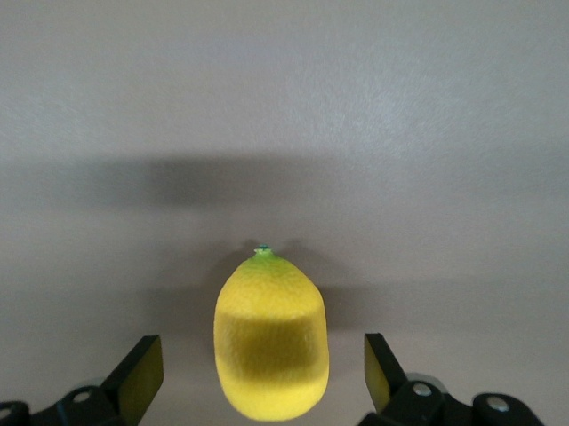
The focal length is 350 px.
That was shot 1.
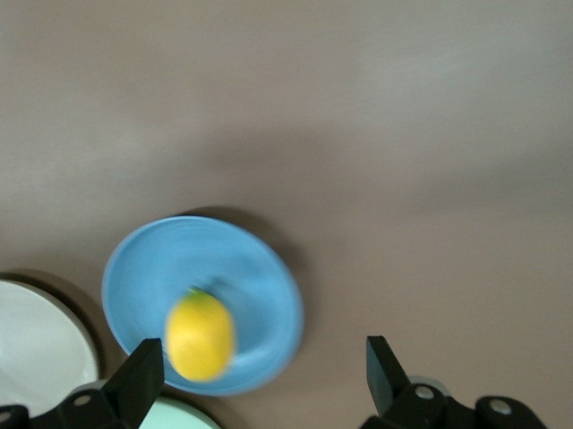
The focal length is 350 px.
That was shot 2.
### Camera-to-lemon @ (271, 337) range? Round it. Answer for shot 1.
Looks like 15 cm.

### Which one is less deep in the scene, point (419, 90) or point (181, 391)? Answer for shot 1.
Point (419, 90) is nearer the lens.

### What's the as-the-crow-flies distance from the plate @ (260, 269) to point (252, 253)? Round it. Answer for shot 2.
Around 2 cm, point to point.

